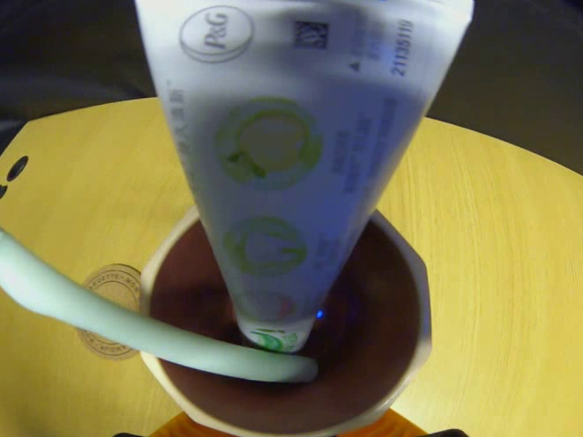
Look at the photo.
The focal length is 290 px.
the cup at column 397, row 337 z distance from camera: 0.07 m
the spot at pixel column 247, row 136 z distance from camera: 0.04 m
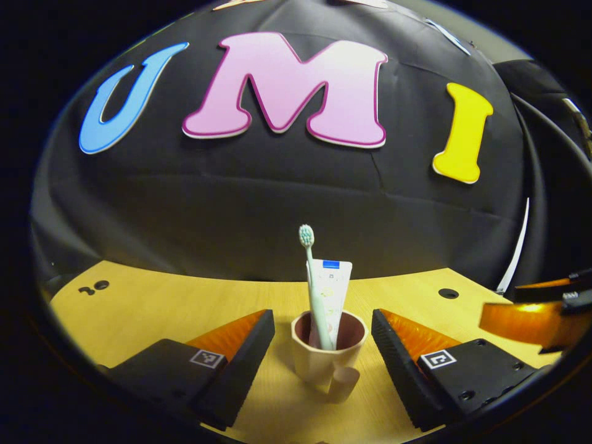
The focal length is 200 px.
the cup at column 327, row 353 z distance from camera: 0.14 m
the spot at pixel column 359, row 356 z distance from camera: 0.20 m
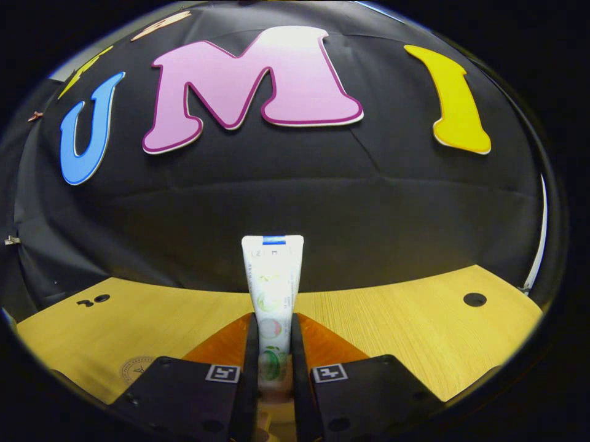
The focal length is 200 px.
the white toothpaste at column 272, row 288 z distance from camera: 0.11 m
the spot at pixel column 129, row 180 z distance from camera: 0.27 m
